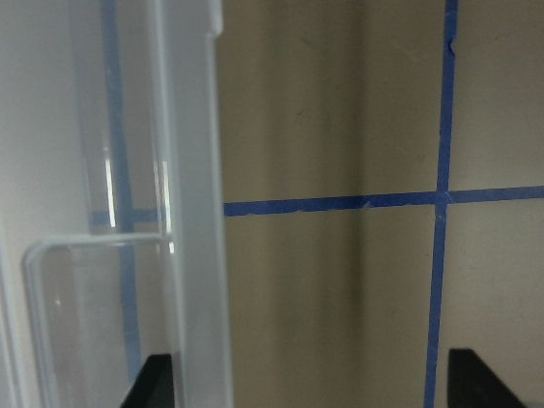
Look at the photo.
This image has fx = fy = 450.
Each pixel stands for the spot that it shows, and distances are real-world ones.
Euclidean distance point x=166, y=378 to point x=230, y=247: 191mm.
point x=529, y=371 distance from point x=319, y=233: 243mm.
point x=166, y=378 depth (from camera): 136mm.
depth to point x=194, y=189: 312mm.
closer: point x=319, y=233 or point x=529, y=371: Point x=319, y=233.
point x=230, y=247 observed depth: 325mm.
lens-to-point x=273, y=196 distance: 324mm.
measured depth of point x=57, y=203: 296mm.
